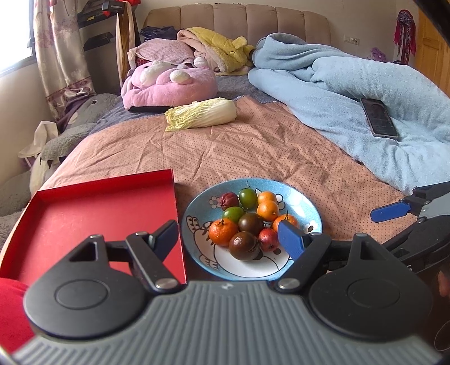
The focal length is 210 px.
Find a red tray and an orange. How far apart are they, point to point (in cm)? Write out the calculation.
Red tray: pixel (98, 213), depth ≈ 32.2 cm
Orange: pixel (224, 232), depth ≈ 27.1 cm
Difference in the image plane ≈ 22.9 cm
Depth difference = 32.2 − 27.1 = 5.1 cm
Total distance = √(difference in the image plane² + depth difference²) = √(22.9² + 5.1²) = 23.5 cm
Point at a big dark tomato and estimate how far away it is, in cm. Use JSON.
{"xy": [243, 249], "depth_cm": 24.6}
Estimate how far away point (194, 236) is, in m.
0.289
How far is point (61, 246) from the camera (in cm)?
25.3
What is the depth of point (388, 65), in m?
0.394
